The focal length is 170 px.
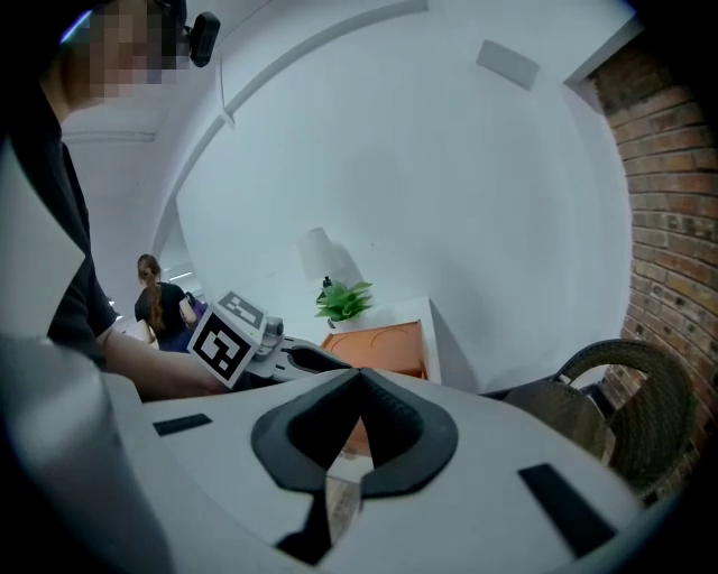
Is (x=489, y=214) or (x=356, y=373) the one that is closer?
(x=356, y=373)

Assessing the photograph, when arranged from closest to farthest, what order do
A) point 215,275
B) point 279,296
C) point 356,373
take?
point 356,373, point 279,296, point 215,275

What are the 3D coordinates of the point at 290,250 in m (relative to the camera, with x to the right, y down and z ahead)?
(-0.346, -0.166, 0.781)

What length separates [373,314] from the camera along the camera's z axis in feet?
2.17

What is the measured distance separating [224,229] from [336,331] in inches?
38.34

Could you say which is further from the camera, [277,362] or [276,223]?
[276,223]

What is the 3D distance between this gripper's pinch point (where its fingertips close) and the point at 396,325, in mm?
299

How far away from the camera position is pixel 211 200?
85.2cm

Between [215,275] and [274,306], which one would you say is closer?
[274,306]

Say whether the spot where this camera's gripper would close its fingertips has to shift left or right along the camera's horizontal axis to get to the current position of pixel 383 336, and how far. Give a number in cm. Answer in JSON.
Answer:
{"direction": "right", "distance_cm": 5.7}

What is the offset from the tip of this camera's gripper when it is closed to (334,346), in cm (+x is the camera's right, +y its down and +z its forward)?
(-5.6, 10.0, 28.8)

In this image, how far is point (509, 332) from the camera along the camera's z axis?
1.905 feet

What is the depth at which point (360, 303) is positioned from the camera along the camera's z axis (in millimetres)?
454

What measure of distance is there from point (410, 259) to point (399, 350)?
0.41 metres

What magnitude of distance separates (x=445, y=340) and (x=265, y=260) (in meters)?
0.99

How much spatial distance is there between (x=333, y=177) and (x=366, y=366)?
0.68 m

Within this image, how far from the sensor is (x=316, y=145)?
581 mm

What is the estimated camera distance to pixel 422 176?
523mm

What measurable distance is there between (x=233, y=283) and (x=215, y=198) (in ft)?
1.91

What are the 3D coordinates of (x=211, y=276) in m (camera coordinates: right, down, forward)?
(-1.188, -0.065, 1.085)

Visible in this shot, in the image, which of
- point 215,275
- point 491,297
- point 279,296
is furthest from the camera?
point 215,275

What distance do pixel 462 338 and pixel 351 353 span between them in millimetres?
564

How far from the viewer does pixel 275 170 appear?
2.191 ft

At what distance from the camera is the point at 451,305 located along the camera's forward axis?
634mm

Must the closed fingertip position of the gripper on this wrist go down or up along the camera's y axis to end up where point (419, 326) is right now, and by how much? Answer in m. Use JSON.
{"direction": "down", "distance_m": 0.039}

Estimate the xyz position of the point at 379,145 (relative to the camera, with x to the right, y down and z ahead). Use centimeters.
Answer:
(7.0, -52.2, 52.4)

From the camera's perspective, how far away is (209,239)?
967 millimetres
